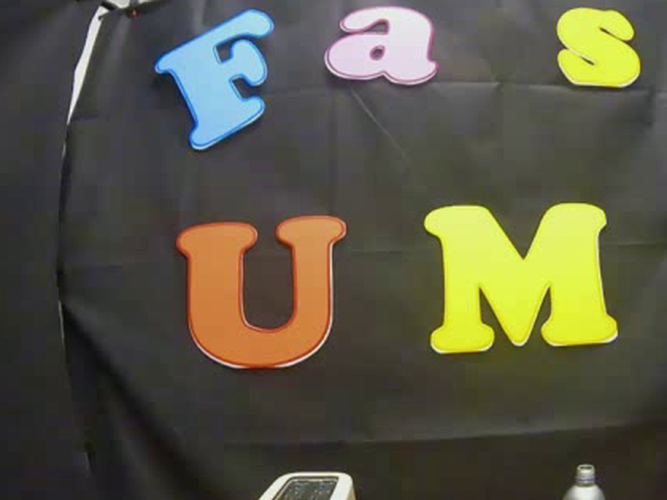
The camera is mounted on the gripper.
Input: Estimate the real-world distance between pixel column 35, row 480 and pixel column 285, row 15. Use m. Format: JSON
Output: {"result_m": 1.225}
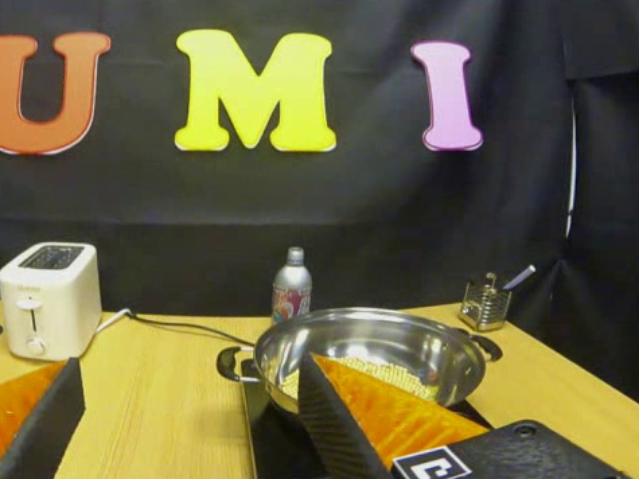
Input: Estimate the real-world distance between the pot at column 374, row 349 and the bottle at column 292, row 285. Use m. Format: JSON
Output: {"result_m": 0.174}
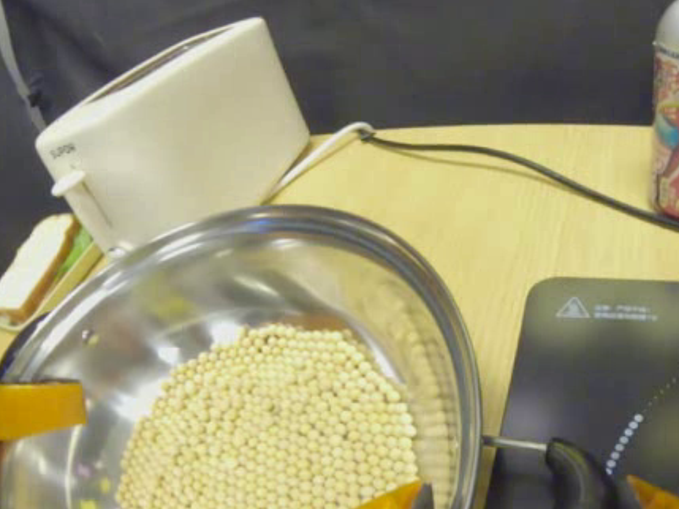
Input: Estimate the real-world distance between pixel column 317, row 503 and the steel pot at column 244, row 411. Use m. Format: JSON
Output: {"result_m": 0.072}
